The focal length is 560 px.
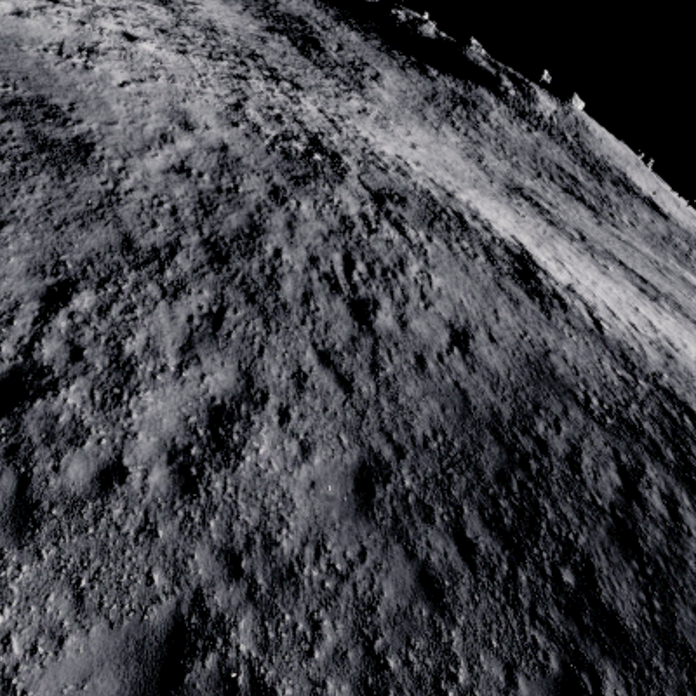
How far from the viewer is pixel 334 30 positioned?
207ft

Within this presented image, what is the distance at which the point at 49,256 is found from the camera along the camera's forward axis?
9.75 metres

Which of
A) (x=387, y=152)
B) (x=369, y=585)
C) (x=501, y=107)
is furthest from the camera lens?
(x=501, y=107)

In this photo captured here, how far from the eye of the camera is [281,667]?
718 cm

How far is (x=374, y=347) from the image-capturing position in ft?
42.4

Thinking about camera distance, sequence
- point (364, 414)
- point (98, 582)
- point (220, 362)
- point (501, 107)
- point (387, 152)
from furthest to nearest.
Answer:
point (501, 107), point (387, 152), point (364, 414), point (220, 362), point (98, 582)

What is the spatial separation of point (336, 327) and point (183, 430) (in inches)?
194

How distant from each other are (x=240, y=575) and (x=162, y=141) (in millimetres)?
12309

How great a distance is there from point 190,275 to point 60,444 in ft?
16.1

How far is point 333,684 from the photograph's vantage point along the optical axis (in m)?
7.34

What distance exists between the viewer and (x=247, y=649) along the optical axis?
7.11 m

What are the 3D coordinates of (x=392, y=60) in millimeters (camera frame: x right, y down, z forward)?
(5321, -35421, 65419)

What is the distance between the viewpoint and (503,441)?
12593 mm

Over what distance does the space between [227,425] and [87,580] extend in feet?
10.3

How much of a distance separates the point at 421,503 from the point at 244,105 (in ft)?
59.5

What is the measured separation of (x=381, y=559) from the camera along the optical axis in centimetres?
896

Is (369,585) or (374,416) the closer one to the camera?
(369,585)

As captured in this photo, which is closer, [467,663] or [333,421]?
[467,663]

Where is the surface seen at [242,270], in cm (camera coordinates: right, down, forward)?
(-247, -183, 1257)

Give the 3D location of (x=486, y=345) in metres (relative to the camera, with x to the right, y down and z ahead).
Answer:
(3.64, -0.17, 15.49)

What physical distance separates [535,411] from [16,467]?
36.7ft

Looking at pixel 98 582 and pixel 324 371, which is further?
pixel 324 371

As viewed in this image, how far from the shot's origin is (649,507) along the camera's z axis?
13245mm
